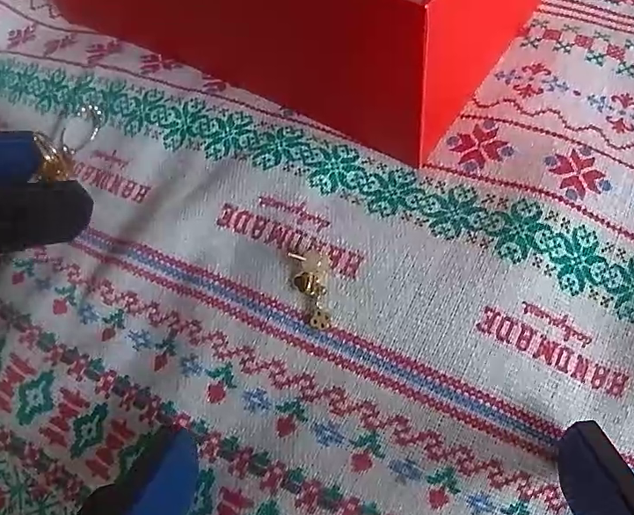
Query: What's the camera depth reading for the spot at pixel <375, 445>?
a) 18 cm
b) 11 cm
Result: b) 11 cm
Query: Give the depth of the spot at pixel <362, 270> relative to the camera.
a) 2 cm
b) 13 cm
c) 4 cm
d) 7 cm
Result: b) 13 cm
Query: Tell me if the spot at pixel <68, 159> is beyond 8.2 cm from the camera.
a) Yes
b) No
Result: a) Yes
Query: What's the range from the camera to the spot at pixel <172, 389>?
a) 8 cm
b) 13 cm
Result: b) 13 cm
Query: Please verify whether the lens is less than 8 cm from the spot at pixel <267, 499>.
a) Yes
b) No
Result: b) No
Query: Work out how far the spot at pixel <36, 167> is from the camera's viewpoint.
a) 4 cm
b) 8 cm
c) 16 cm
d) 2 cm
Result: c) 16 cm
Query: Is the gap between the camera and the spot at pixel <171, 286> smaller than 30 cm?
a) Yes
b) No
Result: a) Yes
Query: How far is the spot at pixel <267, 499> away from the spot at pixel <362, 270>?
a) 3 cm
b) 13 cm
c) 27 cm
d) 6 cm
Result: d) 6 cm
